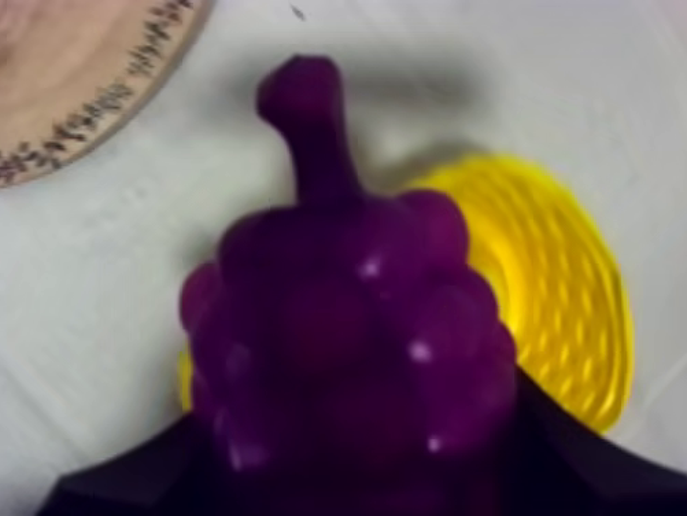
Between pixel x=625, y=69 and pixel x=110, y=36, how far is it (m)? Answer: 0.343 m
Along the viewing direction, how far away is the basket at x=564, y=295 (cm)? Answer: 27.8 cm
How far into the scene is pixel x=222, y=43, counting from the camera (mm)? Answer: 298 mm
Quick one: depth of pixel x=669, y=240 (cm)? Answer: 33.6 cm
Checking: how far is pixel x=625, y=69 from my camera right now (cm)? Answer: 31.9 cm
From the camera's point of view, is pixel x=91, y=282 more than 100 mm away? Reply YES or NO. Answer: YES
